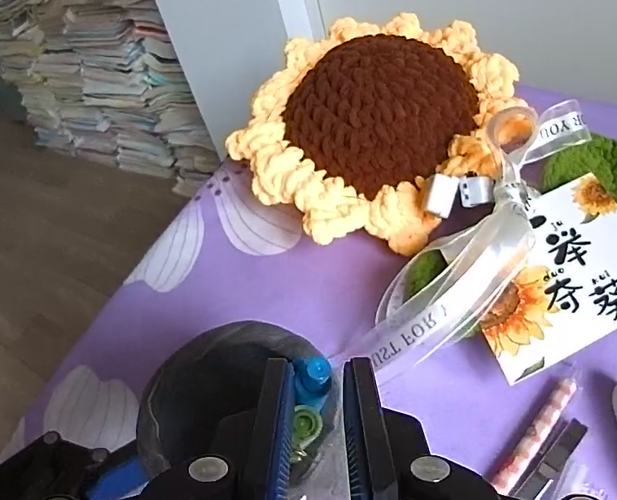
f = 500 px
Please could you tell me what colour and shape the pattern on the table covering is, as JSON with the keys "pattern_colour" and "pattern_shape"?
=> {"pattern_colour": "white", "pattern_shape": "flower petals"}
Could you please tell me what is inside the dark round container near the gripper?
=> A blue item and a green item are inside the dark round container.
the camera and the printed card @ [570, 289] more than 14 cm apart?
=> Yes
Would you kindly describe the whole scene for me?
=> A robot gripper is positioned over a table with a purple covering, near a dark round container holding small blue and green items. A crocheted sunflower with a ribbon and a printed card lies on the table, with a pink and white striped stick nearby. In the background, tall stacks of paper stand on a brown floor.
